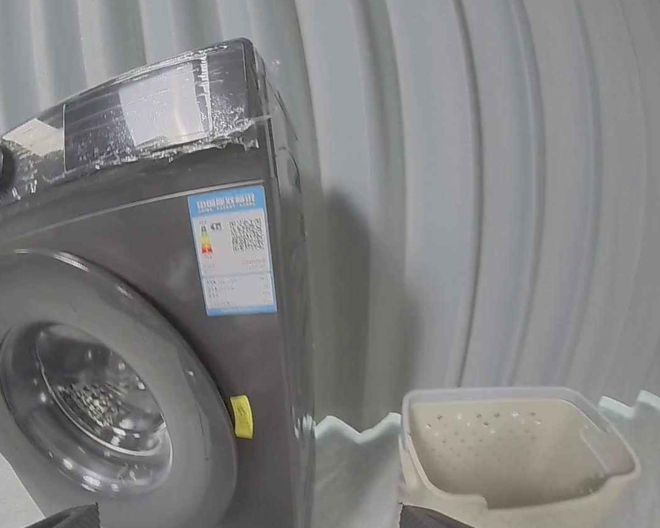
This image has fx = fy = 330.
**Question:** In this photo, does the point at <190, 225> lie less than 60 cm from the point the shot was taken from?
**Answer:** yes

**Question:** How much distance lies between the point at <363, 268> and the point at <533, 442>, point to point?
**Answer:** approximately 55.4 cm

**Question:** The point at <47, 435> is it farther from camera than the point at <363, 268>?
**Answer:** no

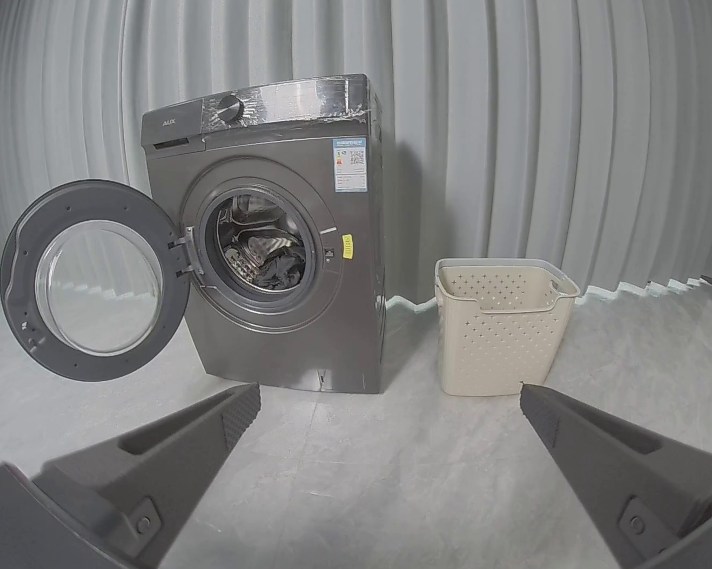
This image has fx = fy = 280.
**Question:** In this photo, does the point at <493, 294> lie less than 50 cm from the point the shot was taken from?
**Answer:** no

**Question:** How much distance lies between the point at <575, 330> and the point at <519, 220>, point to point?
**Answer:** approximately 53.2 cm

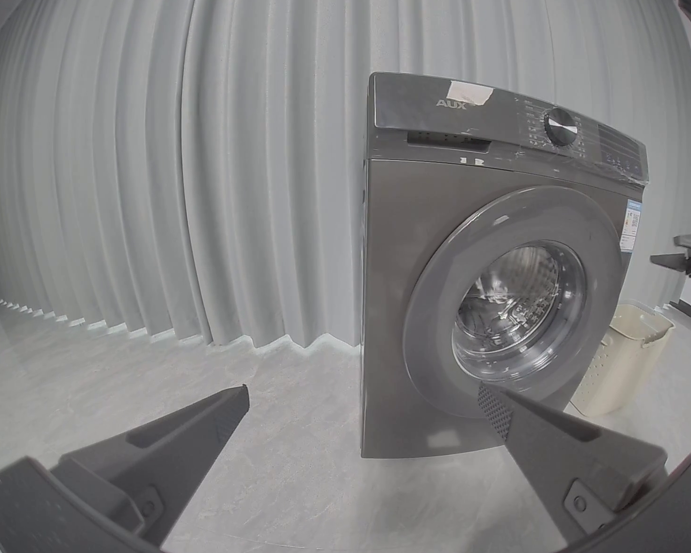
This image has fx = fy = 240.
**Question:** In this photo, does the point at <337, 118> lie less than 180 cm from the point the shot was taken from?
**Answer:** yes

**Question:** How much distance lies between the point at <225, 311> and the point at <430, 256>, point to point?
**Answer:** approximately 93.9 cm

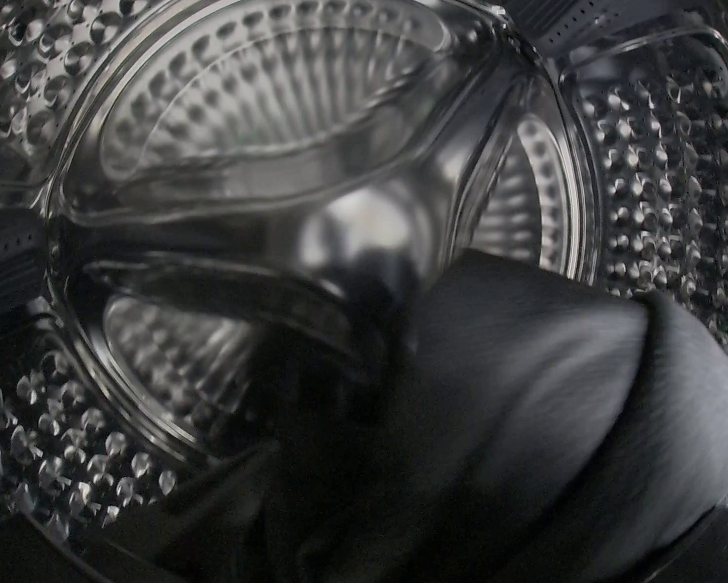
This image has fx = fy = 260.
**Question:** In this photo, does the point at <144, 282> lie less than 8.4 cm from the point the shot was taken from?
**Answer:** no

**Question:** How much distance lies between the point at <144, 282> and the point at <579, 184>, point to point?
**Answer:** approximately 40.0 cm

